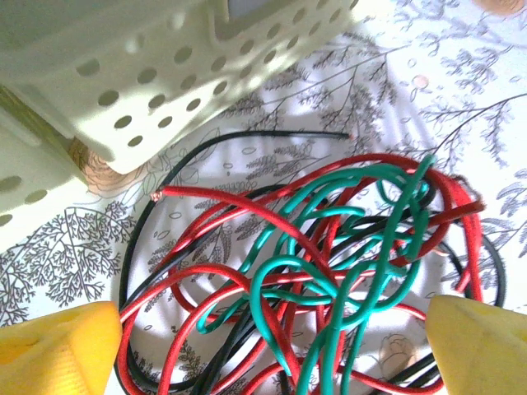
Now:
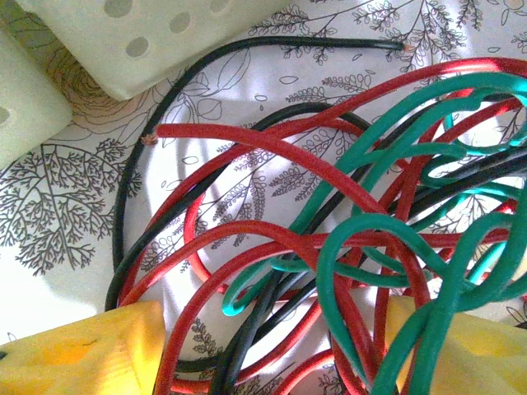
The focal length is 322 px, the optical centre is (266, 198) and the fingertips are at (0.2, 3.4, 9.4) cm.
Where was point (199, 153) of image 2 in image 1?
[182, 209]
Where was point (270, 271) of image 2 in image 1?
[238, 299]
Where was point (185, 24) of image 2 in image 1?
[169, 122]
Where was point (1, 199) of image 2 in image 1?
[35, 250]
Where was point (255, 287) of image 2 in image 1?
[226, 313]
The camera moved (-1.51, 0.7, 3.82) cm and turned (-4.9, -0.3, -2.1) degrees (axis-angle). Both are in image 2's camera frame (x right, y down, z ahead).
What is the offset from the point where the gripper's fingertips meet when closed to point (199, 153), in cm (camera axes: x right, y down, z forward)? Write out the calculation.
In image 1: (182, 209)
Lens distortion: small
Without the rotation = (182, 209) rotated by (4.9, 0.3, 2.1) degrees = (184, 178)
Shift in y = 178 - 153 = 25 px
Pixels from centre = 178 - 198 = -20 px
Depth = (focal length × move down - pixels from centre × move ahead) / shift = (322 × 0.7 - (-20) × 3.82) / 25 = (225.4 - (-76.4)) / 25 = 301.8 / 25 = 12.1 cm
Right of the camera = (x - centre x) × depth / focal length = (199 - 266) × 12.1 / 322 = -2.5 cm
Down from the camera = (y - centre y) × depth / focal length = (153 - 198) × 12.1 / 322 = -1.7 cm
From the fingertips = (right, down, depth) - fingertips = (-2.5, -1.7, 12.1) - (0.2, 3.4, 9.4) = (-2.7, -5.1, 2.7) cm
Between the fingers? no
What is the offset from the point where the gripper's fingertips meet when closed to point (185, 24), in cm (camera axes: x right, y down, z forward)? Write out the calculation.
In image 1: (169, 122)
Lens distortion: small
Without the rotation = (169, 122) rotated by (4.9, 0.3, 2.1) degrees = (172, 89)
Shift in y = 89 - 24 = 65 px
Pixels from centre = 89 - 198 = -109 px
Depth = (focal length × move down - pixels from centre × move ahead) / shift = (322 × 0.7 - (-109) × 3.82) / 65 = (225.4 - (-416.38)) / 65 = 641.78 / 65 = 9.9 cm
Right of the camera = (x - centre x) × depth / focal length = (185 - 266) × 9.9 / 322 = -2.5 cm
Down from the camera = (y - centre y) × depth / focal length = (24 - 198) × 9.9 / 322 = -5.3 cm
From the fingertips = (right, down, depth) - fingertips = (-2.5, -5.3, 9.9) - (0.2, 3.4, 9.4) = (-2.7, -8.7, 0.5) cm
Between the fingers? no
